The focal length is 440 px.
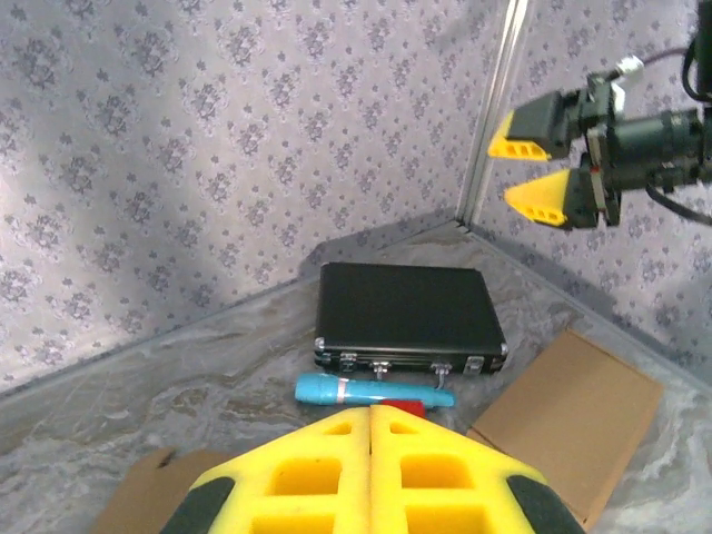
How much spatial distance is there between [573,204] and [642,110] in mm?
478

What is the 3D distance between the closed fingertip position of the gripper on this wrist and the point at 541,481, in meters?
0.04

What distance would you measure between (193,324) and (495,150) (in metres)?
0.59

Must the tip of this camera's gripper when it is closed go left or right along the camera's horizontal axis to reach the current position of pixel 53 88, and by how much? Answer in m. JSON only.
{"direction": "left", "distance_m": 0.342}

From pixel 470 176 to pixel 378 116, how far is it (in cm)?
34.2

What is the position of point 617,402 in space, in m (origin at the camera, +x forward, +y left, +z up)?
(0.612, -0.363, -0.190)

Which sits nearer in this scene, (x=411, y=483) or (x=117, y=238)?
(x=411, y=483)

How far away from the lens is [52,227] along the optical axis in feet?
1.81

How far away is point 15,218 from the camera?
1.714 feet

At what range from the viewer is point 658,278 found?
0.79 meters

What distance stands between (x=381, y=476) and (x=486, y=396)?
659mm

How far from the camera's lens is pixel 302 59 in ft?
2.08

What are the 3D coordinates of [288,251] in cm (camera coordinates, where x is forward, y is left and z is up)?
(82.2, 13.7, 3.0)

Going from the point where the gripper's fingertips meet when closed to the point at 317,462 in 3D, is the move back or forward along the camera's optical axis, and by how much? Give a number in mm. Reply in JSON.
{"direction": "back", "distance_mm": 22}

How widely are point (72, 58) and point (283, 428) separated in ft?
1.70

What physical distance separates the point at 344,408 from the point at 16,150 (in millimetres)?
520

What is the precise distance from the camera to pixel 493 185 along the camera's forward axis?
1.02 meters

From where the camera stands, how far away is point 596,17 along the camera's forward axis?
0.72 meters

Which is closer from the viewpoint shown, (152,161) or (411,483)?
(411,483)

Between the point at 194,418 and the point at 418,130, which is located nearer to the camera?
the point at 194,418

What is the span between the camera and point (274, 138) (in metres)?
0.68

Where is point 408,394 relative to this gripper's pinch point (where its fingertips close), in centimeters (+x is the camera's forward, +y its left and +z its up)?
(53.6, -6.7, -14.7)

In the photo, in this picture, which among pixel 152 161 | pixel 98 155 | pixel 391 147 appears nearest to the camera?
pixel 98 155

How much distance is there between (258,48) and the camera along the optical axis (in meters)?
0.59

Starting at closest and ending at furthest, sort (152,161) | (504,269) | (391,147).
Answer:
(152,161) < (391,147) < (504,269)

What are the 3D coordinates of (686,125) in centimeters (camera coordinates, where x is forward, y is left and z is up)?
(30.5, -23.0, 10.1)

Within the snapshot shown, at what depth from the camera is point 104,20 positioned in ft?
1.55
